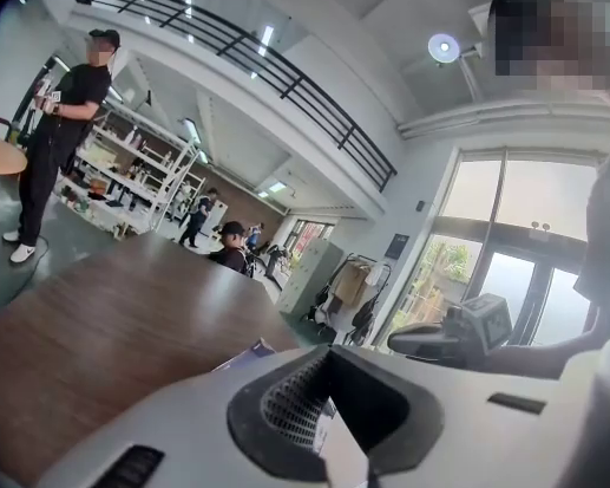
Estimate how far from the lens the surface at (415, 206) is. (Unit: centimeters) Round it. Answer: 276cm
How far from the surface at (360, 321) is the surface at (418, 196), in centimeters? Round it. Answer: 240cm
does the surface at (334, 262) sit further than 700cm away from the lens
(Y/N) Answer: N
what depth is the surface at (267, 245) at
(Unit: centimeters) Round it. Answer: 592cm
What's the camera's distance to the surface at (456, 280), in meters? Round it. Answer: 2.02m
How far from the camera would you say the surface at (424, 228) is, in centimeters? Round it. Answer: 250cm
